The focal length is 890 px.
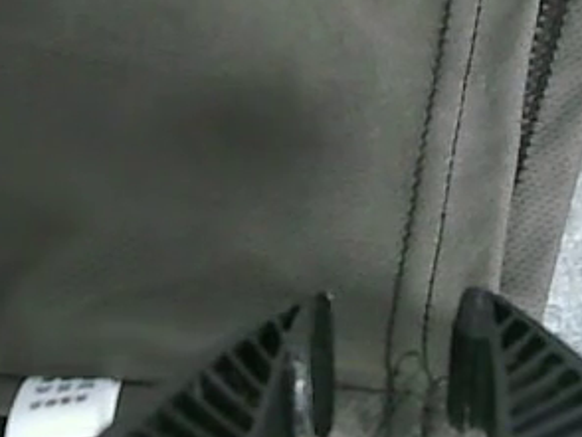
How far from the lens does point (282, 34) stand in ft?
0.561

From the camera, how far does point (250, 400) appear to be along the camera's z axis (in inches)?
4.35

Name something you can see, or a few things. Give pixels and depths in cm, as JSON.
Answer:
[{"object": "dark olive cotton shirt", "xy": [149, 174], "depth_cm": 16.3}]

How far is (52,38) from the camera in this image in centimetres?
16.4

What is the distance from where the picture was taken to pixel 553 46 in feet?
0.560

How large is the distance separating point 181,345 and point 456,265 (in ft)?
0.169

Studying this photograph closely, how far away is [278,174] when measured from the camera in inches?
6.52

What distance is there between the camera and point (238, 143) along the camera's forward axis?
16.4 cm

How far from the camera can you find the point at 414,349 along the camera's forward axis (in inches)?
6.24

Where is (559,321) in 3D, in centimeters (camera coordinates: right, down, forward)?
(5.4, 2.1, 17.7)

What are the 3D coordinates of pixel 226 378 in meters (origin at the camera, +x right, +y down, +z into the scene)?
(-0.007, 0.019, 0.113)

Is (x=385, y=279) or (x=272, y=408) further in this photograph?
(x=385, y=279)

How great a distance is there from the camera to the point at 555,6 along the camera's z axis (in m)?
0.170

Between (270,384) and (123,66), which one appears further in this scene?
(123,66)

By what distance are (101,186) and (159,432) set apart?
0.230 feet

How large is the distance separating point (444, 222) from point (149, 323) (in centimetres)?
5.6

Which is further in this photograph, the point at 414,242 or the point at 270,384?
the point at 414,242

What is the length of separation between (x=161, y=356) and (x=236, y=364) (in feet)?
0.167
